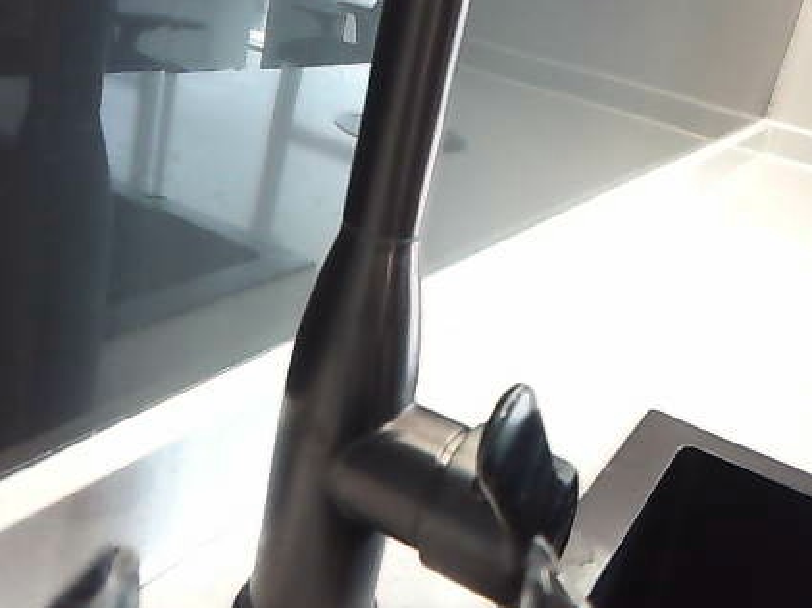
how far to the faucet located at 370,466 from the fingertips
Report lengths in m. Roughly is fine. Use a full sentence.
Distance from the claw tips to the faucet located at 370,466 is estimated at 0.16 metres.
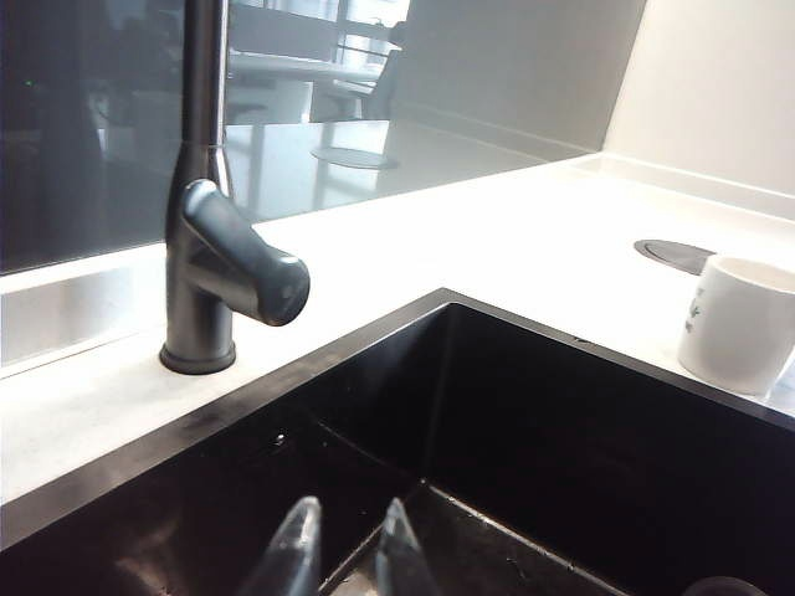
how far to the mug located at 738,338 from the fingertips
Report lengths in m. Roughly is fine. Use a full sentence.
Distance from the claw tips to the mug located at 738,338 is estimated at 0.44 metres.
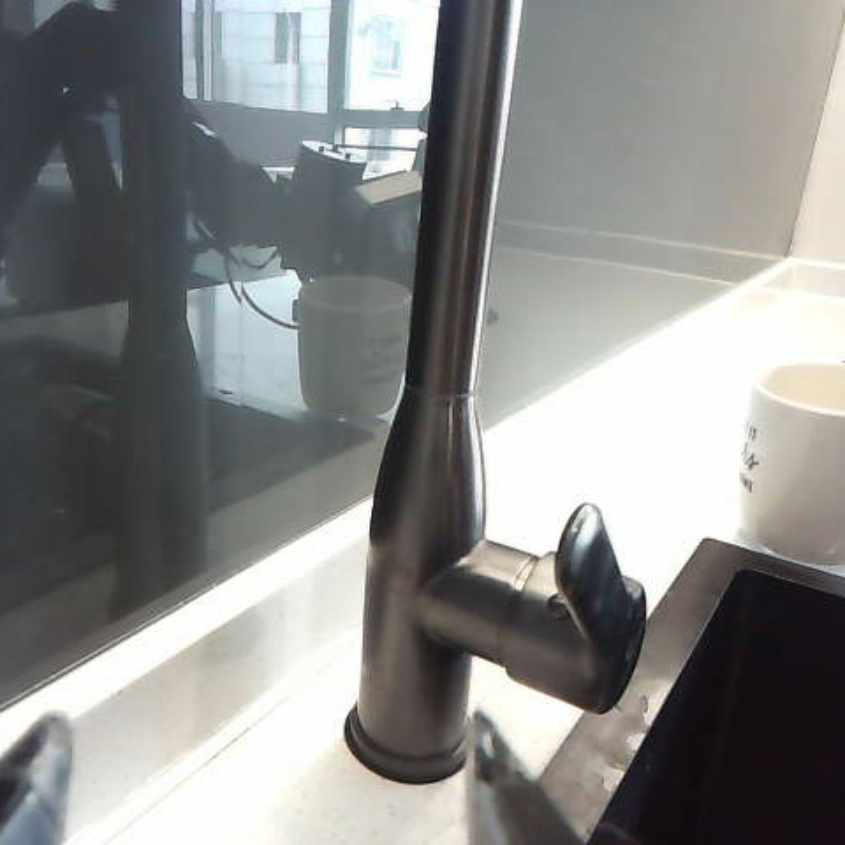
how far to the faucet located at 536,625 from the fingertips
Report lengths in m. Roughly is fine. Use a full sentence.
Distance from the claw tips to the faucet located at 536,625 is estimated at 0.17 metres.
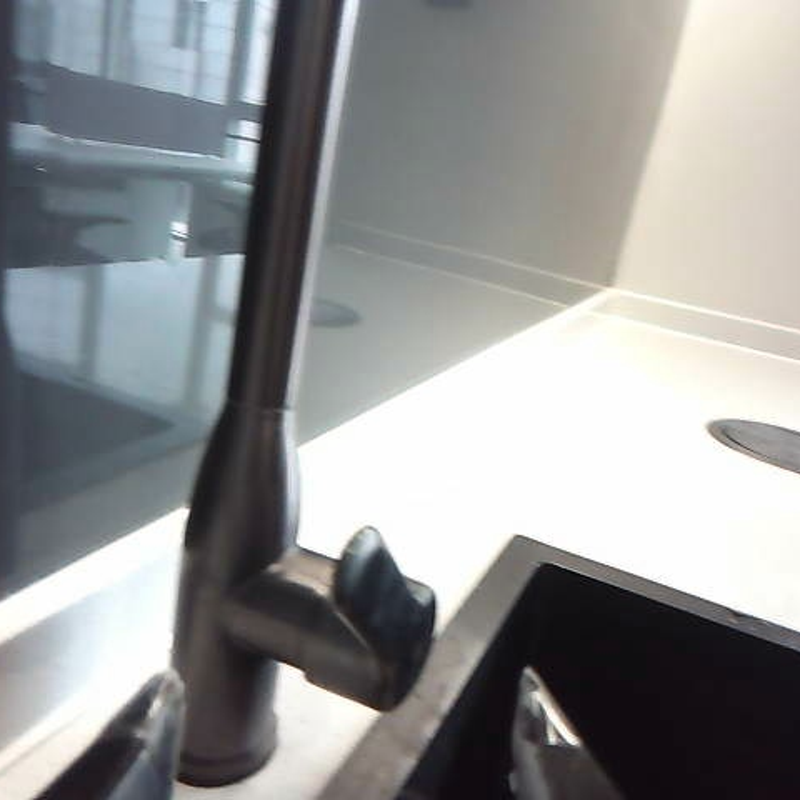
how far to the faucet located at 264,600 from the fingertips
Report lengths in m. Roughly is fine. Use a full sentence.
Distance from the claw tips to the faucet located at 264,600 is estimated at 0.17 metres.
